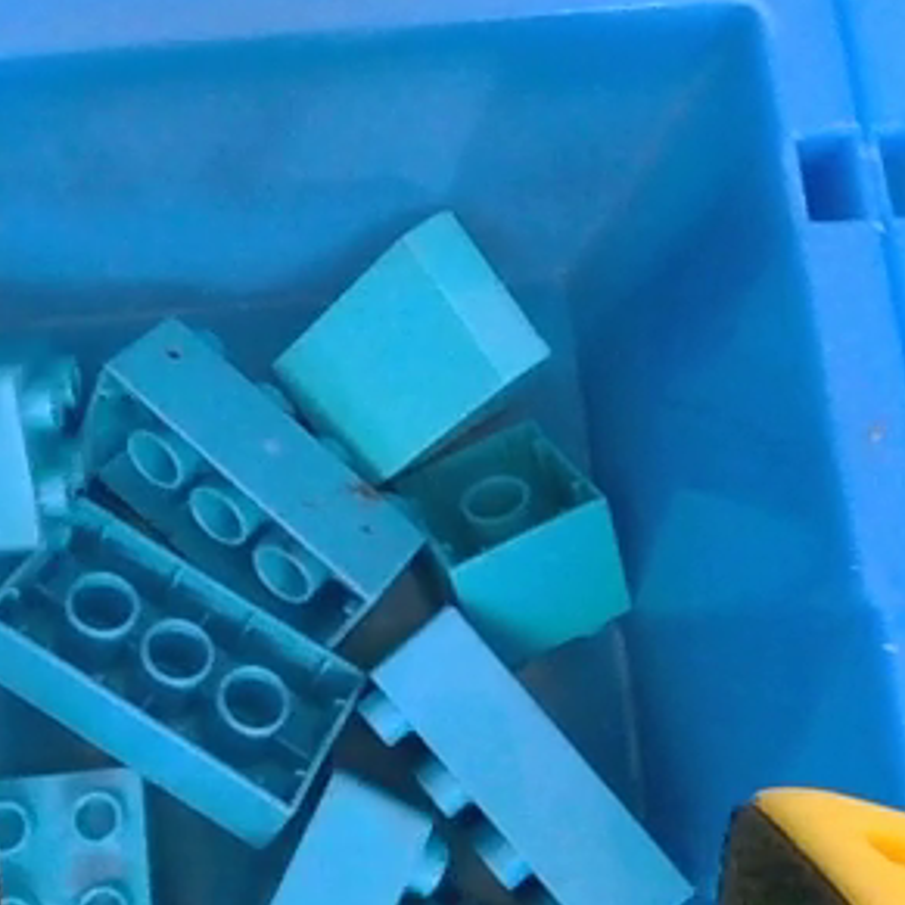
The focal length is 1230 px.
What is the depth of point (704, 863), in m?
0.206
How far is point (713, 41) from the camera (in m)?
0.162
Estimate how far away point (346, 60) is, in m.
0.160
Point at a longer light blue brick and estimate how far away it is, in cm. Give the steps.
Location: (561, 841)
Opposite edges: (470, 837), (575, 749)
Span in the image = √((575 − 470)² + (837 − 749)²) = 137 px
Actual span ≈ 2.5 cm
Distance from the camera = focal length × actual span / span in the image = 1230 × 2.5 / 137 = 22.4 cm
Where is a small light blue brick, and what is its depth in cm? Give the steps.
Location: (424, 343)
Opposite edges: (328, 432), (496, 275)
Span in the image = √((496 − 328)² + (432 − 275)²) = 230 px
Actual span ≈ 4.2 cm
Distance from the camera = focal length × actual span / span in the image = 1230 × 4.2 / 230 = 22.5 cm
